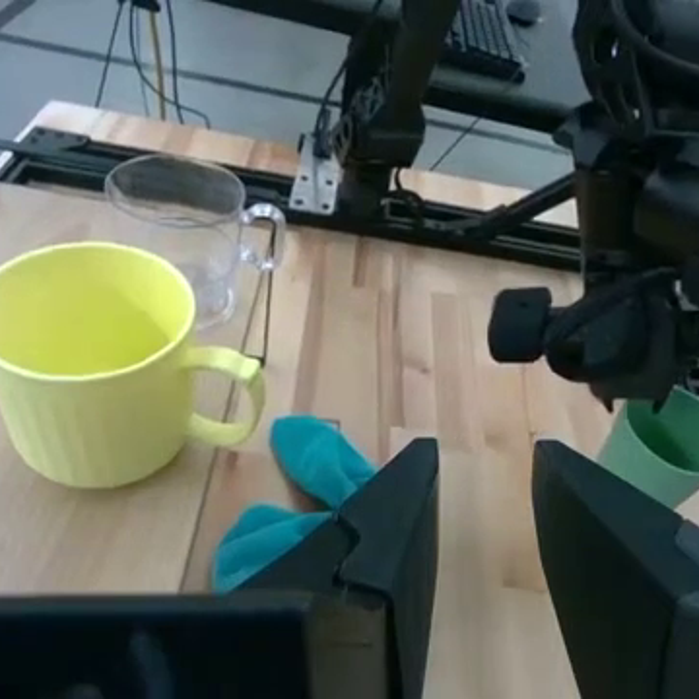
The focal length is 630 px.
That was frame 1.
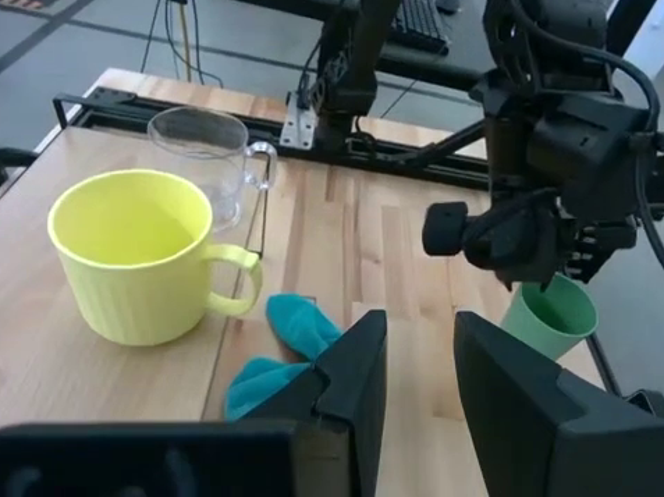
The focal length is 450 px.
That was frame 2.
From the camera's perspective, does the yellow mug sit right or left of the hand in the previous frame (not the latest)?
left

